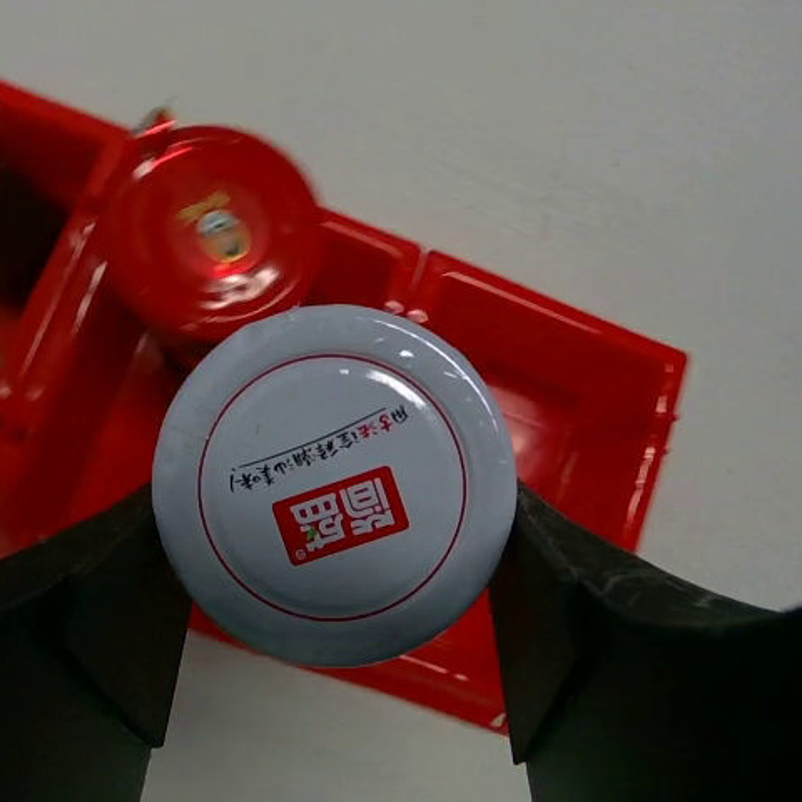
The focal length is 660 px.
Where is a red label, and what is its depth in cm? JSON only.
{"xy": [348, 513], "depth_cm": 10.9}
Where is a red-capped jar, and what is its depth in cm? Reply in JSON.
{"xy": [209, 221], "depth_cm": 19.0}
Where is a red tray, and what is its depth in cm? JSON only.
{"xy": [62, 441], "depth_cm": 26.2}
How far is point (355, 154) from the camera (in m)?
0.35
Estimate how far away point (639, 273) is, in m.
0.36
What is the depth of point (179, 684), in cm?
30.3
